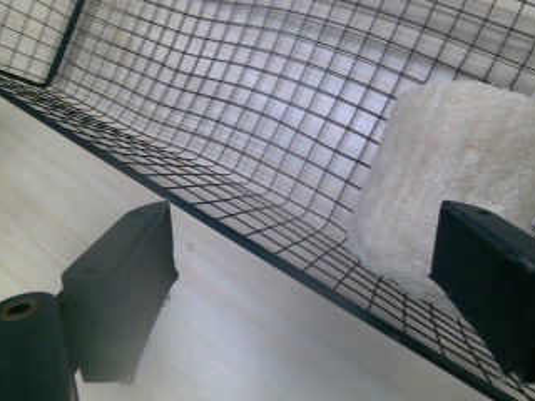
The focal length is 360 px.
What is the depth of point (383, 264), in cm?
13.6
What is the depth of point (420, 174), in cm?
13.1
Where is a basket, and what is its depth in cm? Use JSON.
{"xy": [228, 96], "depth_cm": 23.3}
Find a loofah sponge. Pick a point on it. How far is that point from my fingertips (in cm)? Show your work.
Where the fingertips would meet: at (298, 228), depth ≈ 11.2 cm
Loofah sponge: at (478, 141), depth ≈ 12.2 cm
Ahead = object depth - fingertip depth = 12.2 - 11.2 = 1.0 cm
Right of the fingertips ≈ 6.2 cm
Down from the fingertips ≈ -2.9 cm
Distance = √(ahead² + right² + down²) = √(1.0² + 6.2² + (-2.9)²) = 6.9 cm
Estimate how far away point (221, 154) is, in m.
0.230
